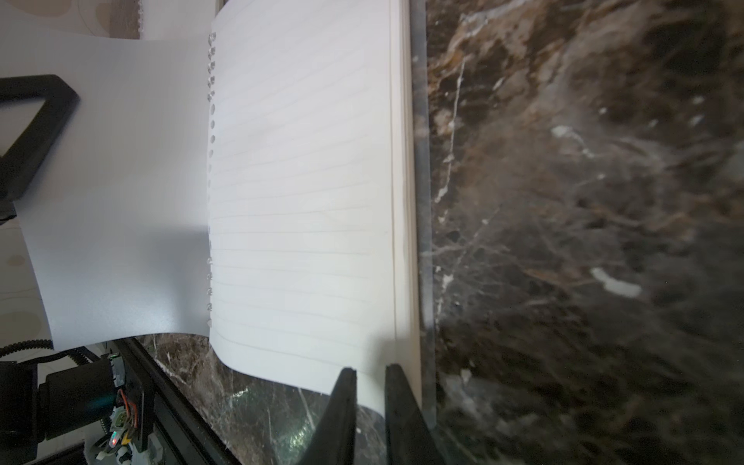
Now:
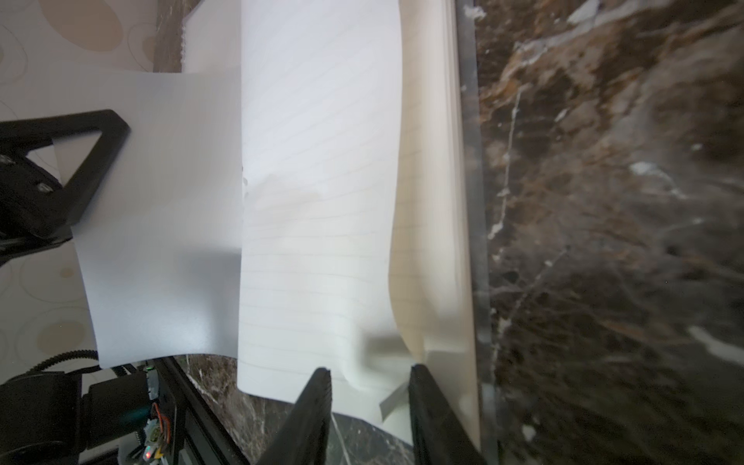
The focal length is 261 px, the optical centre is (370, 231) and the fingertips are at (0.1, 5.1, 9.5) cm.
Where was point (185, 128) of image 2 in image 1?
[142, 99]
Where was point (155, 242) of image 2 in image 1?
[112, 219]
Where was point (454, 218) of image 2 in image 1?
[405, 184]
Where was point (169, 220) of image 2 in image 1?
[127, 196]
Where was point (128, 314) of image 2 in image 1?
[84, 295]
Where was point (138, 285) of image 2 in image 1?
[94, 264]
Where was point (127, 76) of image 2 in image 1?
[73, 39]
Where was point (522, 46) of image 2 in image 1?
[466, 18]
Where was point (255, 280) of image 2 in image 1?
[228, 258]
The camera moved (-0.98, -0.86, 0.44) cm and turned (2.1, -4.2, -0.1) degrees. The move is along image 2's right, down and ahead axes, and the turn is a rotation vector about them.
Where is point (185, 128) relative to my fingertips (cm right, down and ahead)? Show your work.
Same point in image 1: (142, 99)
Lens distortion: small, but non-square pixels can throw off triangulation
Depth by eye ≈ 20.7 cm
Right of the camera ≈ -14.7 cm
Down from the camera ≈ -7.6 cm
Offset = (right, down, depth) − fingertips = (-14.7, -7.6, 20.7) − (0.1, 5.1, 9.5) = (-14.8, -12.7, 11.2) cm
Between the fingers? no
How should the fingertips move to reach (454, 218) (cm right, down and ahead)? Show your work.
Same point in image 1: (405, 184)
Lens distortion: small
With the camera's turn undone = (405, 184) rotated by (-2.1, 4.2, 0.1) degrees = (425, 193)
Parallax in x = 425 − 454 = -29 px
Pixels from centre = 425 − 370 = 55 px
Depth = (focal length × move right − pixels from centre × move ahead) / parallax = (261 × (-0.98) − 55 × 0.44) / (-29) = (-255.78 − 24.2) / (-29) = -279.98 / (-29) = 9.7 cm
Right of the camera = (x − centre x) × depth / focal length = (454 − 370) × 9.7 / 261 = 3.1 cm
Down from the camera = (y − centre y) × depth / focal length = (218 − 231) × 9.7 / 261 = -0.5 cm
Offset = (right, down, depth) − fingertips = (3.1, -0.5, 9.7) − (0.1, 5.1, 9.5) = (3.0, -5.6, 0.2) cm
Between the fingers? no
